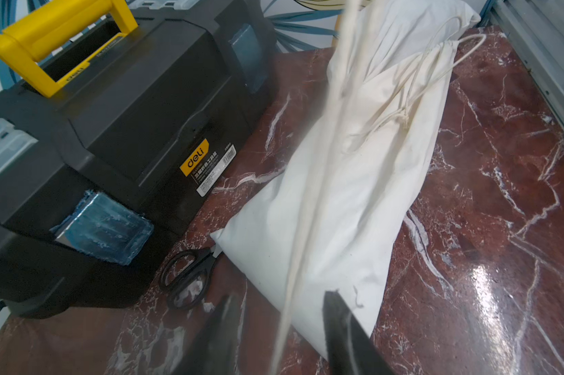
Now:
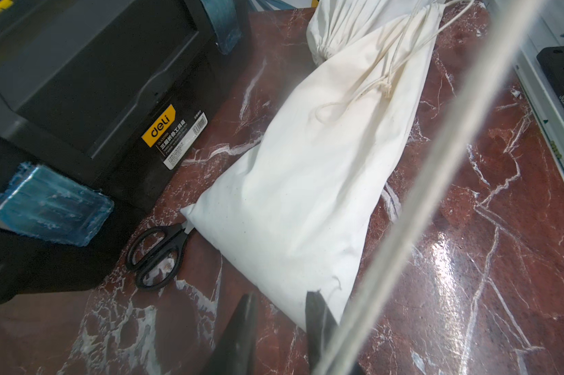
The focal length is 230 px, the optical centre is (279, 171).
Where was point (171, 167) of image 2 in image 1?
[202, 194]
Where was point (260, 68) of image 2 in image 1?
[284, 102]
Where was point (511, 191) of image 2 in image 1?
[550, 221]
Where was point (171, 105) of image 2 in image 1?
[205, 139]
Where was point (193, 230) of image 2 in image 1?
[221, 254]
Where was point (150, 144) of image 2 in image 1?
[186, 174]
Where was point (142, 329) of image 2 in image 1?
[170, 350]
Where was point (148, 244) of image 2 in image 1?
[179, 266]
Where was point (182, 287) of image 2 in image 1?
[209, 310]
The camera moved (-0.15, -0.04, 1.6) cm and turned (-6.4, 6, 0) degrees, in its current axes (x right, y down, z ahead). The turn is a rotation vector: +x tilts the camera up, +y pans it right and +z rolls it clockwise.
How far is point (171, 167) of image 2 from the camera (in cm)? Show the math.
In image 1: (202, 194)
Lens distortion: small
Without the rotation = (202, 194) rotated by (6.4, -6, 0) degrees = (175, 169)
Disparity in x = 175 - 171 = 4 px, too small to triangulate
Estimated depth ≈ 30.1 cm
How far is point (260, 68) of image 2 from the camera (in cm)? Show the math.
In image 1: (284, 102)
Lens distortion: small
Without the rotation = (284, 102) rotated by (6.4, -6, 0) degrees = (260, 73)
Disparity in y = 73 - 68 = 5 px, too small to triangulate
Estimated depth ≈ 39.1 cm
